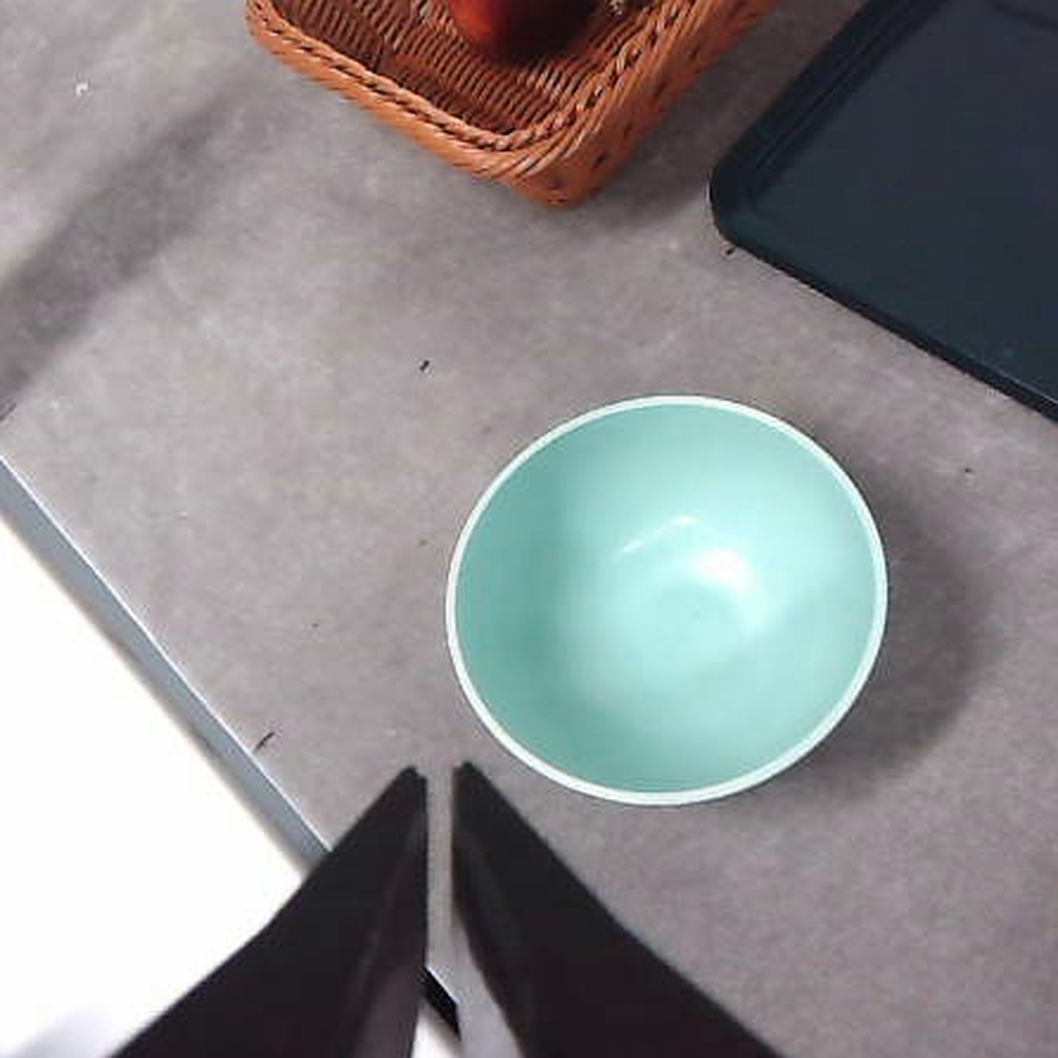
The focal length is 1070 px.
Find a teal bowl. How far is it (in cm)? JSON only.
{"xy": [665, 584], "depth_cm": 35.1}
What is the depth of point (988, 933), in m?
0.283
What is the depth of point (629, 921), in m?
0.317
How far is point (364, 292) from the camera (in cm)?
45.0
